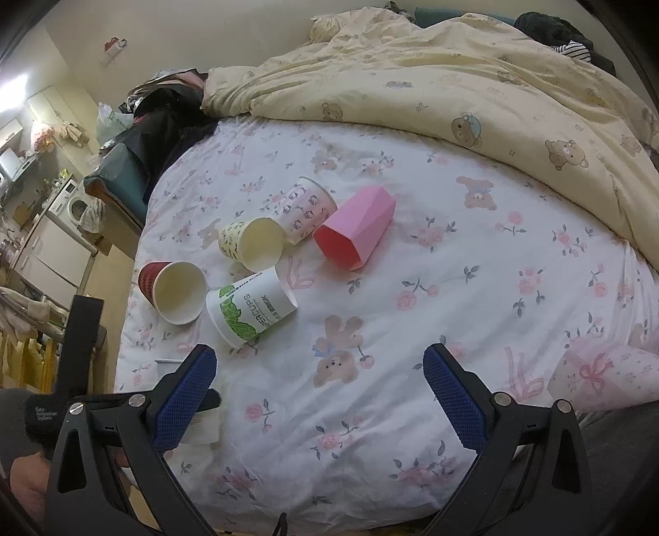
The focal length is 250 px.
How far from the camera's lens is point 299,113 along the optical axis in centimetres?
51.0

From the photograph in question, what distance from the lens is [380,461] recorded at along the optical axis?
16.1cm

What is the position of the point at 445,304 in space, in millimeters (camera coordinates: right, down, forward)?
(123, 30, 224)

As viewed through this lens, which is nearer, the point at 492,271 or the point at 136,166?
the point at 492,271

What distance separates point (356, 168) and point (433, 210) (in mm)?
152

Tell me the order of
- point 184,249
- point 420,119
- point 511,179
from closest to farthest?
point 511,179, point 420,119, point 184,249

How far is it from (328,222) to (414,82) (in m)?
0.362

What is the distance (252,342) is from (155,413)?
22.3 centimetres

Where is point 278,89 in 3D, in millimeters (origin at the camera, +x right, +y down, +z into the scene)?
(-114, -520, 571)

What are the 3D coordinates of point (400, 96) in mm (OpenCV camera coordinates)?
(138, -300, 336)

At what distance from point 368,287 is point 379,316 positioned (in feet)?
0.119

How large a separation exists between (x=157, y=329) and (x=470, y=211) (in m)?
0.475

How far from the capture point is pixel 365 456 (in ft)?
0.550

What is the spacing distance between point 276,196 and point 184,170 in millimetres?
399

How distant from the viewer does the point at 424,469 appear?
14.3 cm

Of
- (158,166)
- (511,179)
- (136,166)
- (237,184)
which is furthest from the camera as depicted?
(158,166)

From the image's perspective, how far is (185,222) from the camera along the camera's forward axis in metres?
0.458

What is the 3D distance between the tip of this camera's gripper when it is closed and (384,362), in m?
0.114

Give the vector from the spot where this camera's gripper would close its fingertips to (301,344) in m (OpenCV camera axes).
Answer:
(-0.020, 0.036, 0.129)

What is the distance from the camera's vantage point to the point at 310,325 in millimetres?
268

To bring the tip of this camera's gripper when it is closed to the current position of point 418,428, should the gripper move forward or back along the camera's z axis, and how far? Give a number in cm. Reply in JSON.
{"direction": "forward", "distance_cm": 3.8}

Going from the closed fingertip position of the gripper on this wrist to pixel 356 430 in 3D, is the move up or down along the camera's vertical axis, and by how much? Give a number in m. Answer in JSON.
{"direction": "down", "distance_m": 0.097}

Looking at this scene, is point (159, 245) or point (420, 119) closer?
point (420, 119)

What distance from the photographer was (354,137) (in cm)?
42.1

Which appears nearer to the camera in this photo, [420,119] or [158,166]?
[420,119]

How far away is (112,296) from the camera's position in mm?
1334

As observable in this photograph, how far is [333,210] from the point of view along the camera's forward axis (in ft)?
1.031
